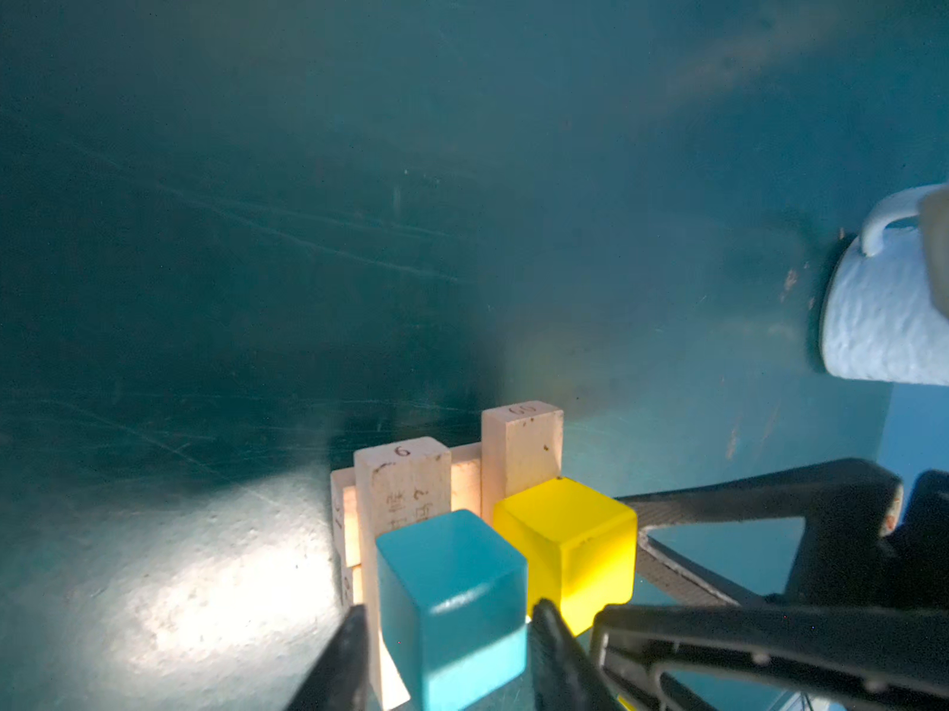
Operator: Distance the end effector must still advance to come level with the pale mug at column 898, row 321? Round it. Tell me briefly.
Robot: Looks like 7 inches.
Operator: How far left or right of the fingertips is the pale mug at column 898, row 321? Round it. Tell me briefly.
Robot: Estimate: 11 inches right.
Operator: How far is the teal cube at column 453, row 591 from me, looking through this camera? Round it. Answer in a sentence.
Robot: The depth is 4 inches.
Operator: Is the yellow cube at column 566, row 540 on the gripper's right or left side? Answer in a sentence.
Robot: That's right.
